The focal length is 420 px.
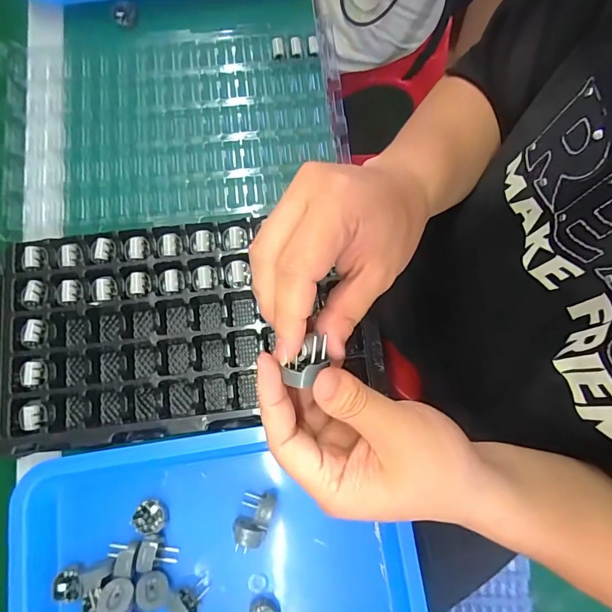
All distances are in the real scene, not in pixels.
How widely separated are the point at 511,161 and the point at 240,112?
0.935ft

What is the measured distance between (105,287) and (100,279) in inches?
0.42

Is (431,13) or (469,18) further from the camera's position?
(469,18)

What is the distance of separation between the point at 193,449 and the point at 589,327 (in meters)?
0.325

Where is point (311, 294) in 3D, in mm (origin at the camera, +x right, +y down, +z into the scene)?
(3, -5, 207)

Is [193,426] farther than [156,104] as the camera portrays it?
No

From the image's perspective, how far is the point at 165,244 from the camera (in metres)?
0.419

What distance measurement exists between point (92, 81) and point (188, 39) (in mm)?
116

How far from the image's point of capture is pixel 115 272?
41.0 cm

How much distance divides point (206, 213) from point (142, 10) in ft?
0.943

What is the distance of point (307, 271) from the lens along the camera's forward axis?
0.202m

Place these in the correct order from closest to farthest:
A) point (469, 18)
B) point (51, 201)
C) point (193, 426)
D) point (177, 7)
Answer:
point (193, 426), point (51, 201), point (177, 7), point (469, 18)

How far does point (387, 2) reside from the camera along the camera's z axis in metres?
0.650

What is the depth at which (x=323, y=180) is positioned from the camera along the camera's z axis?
213mm

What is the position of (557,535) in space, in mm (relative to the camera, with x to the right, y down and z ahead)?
(158, 144, 263)

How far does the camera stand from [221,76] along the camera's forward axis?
46.8 centimetres

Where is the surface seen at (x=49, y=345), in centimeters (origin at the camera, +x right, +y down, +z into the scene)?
(-23.9, 3.7, 39.7)

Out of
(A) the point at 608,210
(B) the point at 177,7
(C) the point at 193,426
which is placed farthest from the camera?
(B) the point at 177,7

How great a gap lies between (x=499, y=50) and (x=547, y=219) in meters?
0.151

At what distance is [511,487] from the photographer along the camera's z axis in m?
0.244

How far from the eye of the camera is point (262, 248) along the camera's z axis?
21.6 centimetres

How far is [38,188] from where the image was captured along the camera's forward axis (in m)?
0.441

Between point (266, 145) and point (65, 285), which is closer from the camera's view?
point (65, 285)
